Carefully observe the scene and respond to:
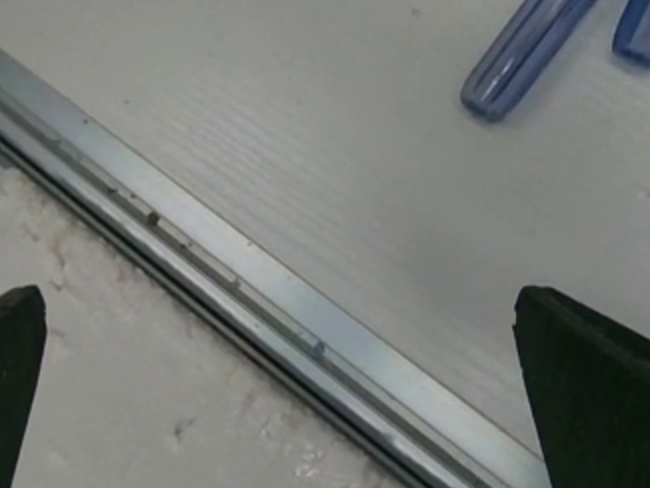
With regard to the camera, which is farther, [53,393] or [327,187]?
[53,393]

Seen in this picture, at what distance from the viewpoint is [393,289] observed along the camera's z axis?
0.975 ft

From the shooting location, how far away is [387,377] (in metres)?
0.300

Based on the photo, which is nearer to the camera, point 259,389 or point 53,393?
point 259,389

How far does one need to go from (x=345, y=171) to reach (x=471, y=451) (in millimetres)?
112

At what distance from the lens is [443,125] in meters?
0.288

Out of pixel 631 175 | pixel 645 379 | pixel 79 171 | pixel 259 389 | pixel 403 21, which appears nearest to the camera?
pixel 645 379

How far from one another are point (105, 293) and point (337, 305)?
102mm

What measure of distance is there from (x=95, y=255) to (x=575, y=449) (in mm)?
254

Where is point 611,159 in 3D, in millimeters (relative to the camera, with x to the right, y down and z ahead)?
(96, -29, 269)

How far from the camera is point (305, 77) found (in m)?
0.304

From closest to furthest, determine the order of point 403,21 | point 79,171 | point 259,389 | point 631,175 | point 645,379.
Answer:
1. point 645,379
2. point 631,175
3. point 403,21
4. point 259,389
5. point 79,171

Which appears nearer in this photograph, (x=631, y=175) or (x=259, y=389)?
(x=631, y=175)

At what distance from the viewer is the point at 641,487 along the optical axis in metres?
0.101

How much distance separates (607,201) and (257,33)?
0.482 ft

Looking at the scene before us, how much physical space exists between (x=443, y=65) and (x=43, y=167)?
0.603ft

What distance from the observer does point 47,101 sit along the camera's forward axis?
0.347 metres

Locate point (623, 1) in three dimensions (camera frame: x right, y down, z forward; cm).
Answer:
(10.0, -8.2, 26.3)

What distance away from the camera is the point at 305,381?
31.0cm

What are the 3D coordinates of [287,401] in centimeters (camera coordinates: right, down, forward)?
(-1.5, 6.0, 30.8)

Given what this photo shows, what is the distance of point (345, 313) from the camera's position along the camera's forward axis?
0.304 metres

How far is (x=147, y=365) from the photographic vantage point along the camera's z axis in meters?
0.328

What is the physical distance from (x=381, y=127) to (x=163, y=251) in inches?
4.19
